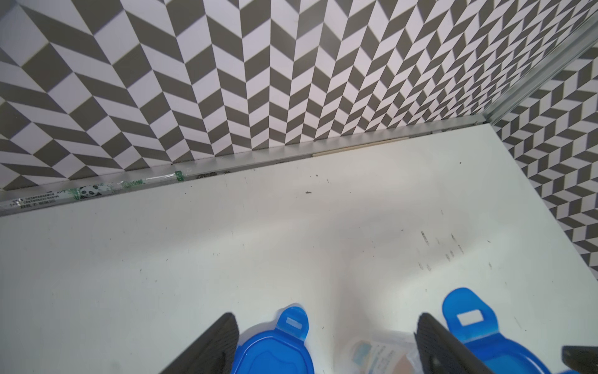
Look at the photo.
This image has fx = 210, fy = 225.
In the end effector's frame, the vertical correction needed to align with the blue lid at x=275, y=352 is 13 cm down.
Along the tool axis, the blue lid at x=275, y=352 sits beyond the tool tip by 6 cm.
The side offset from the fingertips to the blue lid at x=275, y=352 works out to 4 cm left.
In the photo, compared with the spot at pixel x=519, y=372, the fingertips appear higher.
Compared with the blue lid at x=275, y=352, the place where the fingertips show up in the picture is higher.
